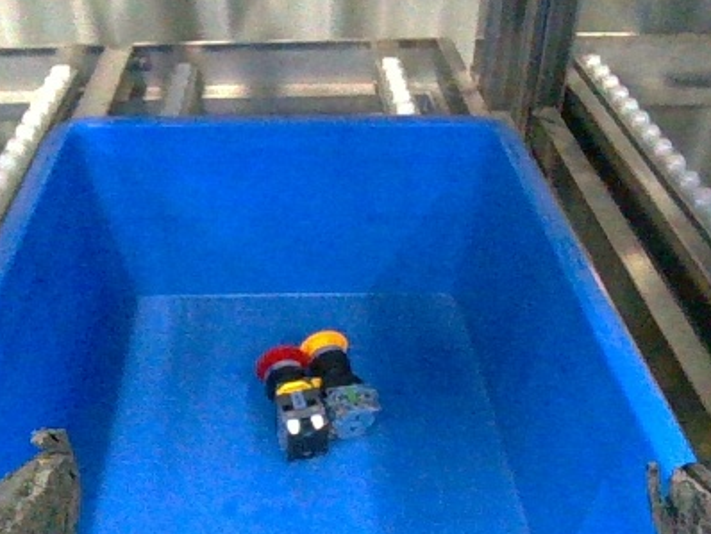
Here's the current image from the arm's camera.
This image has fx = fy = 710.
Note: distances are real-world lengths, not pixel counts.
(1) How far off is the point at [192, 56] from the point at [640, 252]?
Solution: ~722 mm
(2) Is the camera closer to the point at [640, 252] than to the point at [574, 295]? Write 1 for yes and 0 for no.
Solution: 0
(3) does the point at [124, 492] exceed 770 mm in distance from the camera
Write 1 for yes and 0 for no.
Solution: 0
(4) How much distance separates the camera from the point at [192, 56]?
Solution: ~1097 mm
